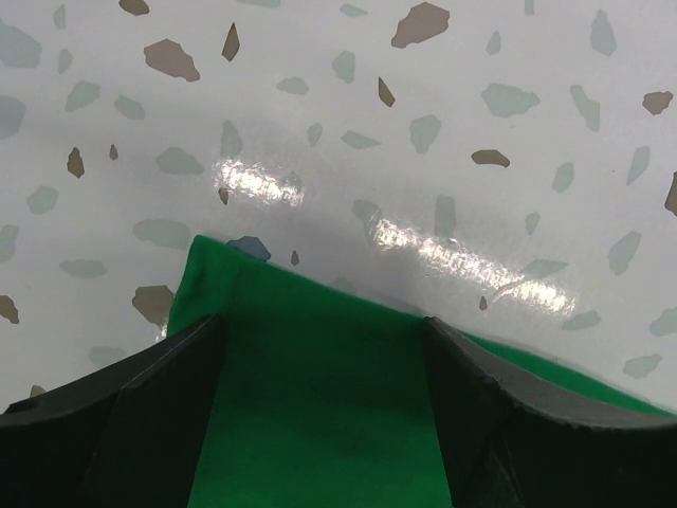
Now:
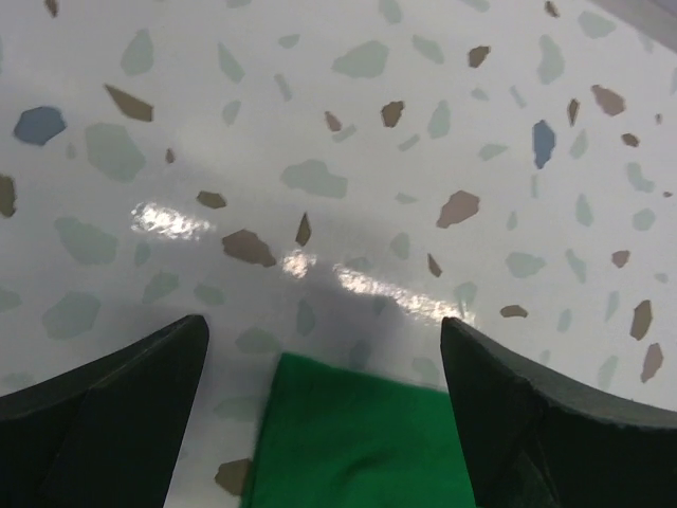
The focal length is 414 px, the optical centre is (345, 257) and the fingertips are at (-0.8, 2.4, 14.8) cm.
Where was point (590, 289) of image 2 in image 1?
[606, 140]
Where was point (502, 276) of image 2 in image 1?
[477, 113]
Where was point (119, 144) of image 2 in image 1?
out of view
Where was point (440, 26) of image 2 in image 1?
out of view
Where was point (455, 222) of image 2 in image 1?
[415, 42]
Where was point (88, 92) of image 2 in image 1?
out of view
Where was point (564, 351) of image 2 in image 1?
[560, 217]
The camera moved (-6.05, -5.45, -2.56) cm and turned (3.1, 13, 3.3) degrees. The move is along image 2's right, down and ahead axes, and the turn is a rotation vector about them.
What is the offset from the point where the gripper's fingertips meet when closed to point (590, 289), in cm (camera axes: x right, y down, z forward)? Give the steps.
Match in image 1: (606, 140)
Lens distortion: small
Corrected for the turn = (606, 140) rotated by (-3.1, -13, -3.3) degrees = (482, 164)
Disparity in y = 164 − 289 = -125 px
Pixels from centre = 164 − 257 = -93 px
Depth = (focal length × move down − pixels from centre × move ahead) / disparity = (414 × (-5.45) − (-93) × (-2.56)) / (-125) = (-2256.3 − 238.08) / (-125) = -2494.38 / (-125) = 20.0 cm
Right of the camera ≈ 12.0 cm
Down from the camera ≈ 1.6 cm
Offset = (right, down, depth) − fingertips = (12.0, 1.6, 20.0) − (-0.8, 2.4, 14.8) = (12.8, -0.8, 5.2) cm
Would closing now pinch that exact spot? no
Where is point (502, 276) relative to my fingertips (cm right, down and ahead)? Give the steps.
Match in image 1: (477, 113)
Lens distortion: small
Corrected for the turn = (477, 113) rotated by (-3.1, -13, -3.3) degrees = (370, 139)
Disparity in y = 139 − 276 = -137 px
Pixels from centre = 139 − 257 = -118 px
Depth = (focal length × move down − pixels from centre × move ahead) / disparity = (414 × (-5.45) − (-118) × (-2.56)) / (-137) = (-2256.3 − 302.08) / (-137) = -2558.38 / (-137) = 18.7 cm
Right of the camera = (x − centre x) × depth / focal length = (502 − 345) × 18.7 / 414 = 7.1 cm
Down from the camera = (y − centre y) × depth / focal length = (276 − 257) × 18.7 / 414 = 0.9 cm
Offset = (right, down, depth) − fingertips = (7.1, 0.9, 18.7) − (-0.8, 2.4, 14.8) = (7.9, -1.5, 3.9) cm
Would closing now pinch that exact spot? no
